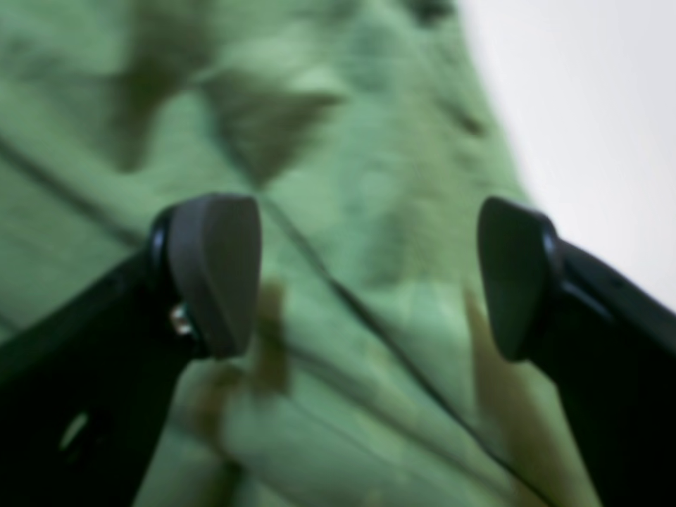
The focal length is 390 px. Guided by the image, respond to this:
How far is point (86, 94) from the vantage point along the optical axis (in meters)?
0.128

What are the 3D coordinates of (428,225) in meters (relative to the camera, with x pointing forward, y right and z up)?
(0.126, 0.030, 0.009)

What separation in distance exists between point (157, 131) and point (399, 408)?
0.117m

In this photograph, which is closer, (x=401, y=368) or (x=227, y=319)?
(x=227, y=319)

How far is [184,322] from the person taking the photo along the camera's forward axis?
0.080 m

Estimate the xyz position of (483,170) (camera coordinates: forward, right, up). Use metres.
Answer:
(0.157, 0.061, 0.035)

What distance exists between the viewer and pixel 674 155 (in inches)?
6.46

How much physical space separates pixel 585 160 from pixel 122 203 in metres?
0.180

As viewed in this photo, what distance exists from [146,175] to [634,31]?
21.4cm

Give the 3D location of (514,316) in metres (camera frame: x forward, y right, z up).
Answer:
(0.080, 0.038, -0.014)

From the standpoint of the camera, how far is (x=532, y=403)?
123mm

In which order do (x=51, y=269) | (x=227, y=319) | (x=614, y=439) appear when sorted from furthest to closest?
(x=51, y=269) > (x=227, y=319) > (x=614, y=439)

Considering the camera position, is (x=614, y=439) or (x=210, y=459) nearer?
(x=614, y=439)

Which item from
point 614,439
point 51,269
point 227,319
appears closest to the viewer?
point 614,439

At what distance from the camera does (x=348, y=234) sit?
0.123 meters

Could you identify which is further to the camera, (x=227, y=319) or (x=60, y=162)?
(x=60, y=162)

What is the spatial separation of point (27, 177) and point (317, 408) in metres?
0.112

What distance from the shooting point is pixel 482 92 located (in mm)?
158

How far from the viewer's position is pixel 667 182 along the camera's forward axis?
0.163 meters

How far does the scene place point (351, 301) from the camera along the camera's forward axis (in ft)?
0.408

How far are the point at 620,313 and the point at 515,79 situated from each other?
13.6 cm

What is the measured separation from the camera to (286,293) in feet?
0.405
